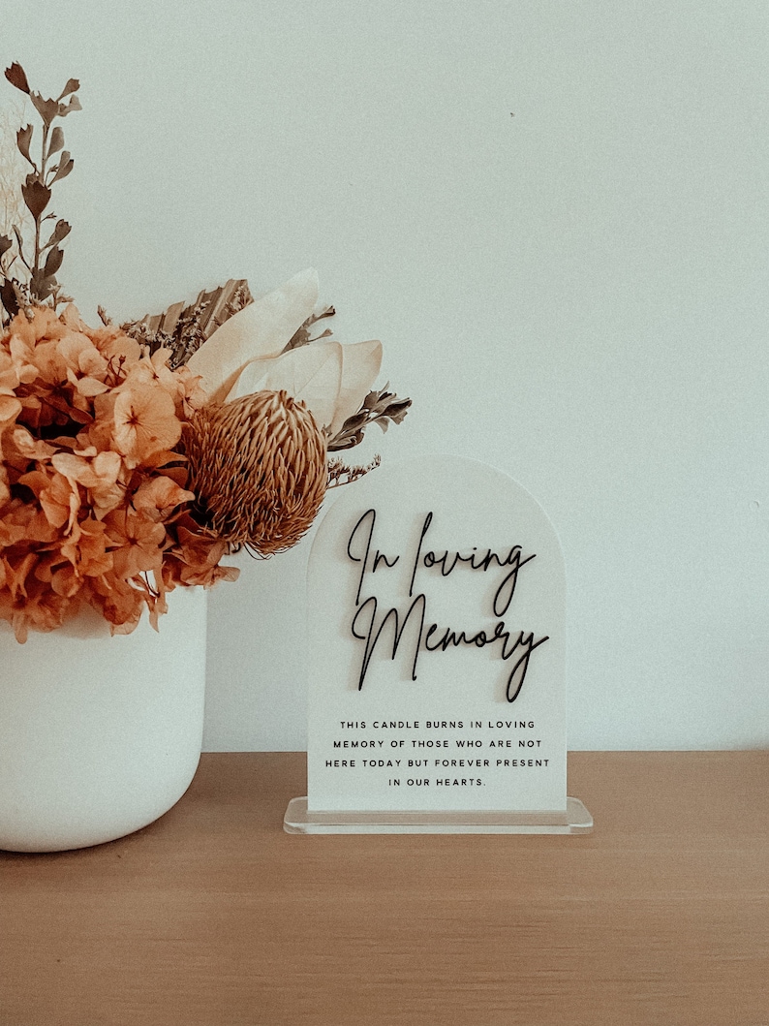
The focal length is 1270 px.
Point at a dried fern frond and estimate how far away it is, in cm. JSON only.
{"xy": [190, 321], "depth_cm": 80.6}
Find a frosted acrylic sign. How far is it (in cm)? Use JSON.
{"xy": [437, 651], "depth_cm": 74.0}
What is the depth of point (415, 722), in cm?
73.7
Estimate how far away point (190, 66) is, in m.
0.829
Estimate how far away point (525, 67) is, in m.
0.827
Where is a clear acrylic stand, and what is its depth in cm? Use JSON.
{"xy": [437, 822], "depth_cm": 72.7}
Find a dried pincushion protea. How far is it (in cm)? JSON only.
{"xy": [258, 469], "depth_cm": 64.4}
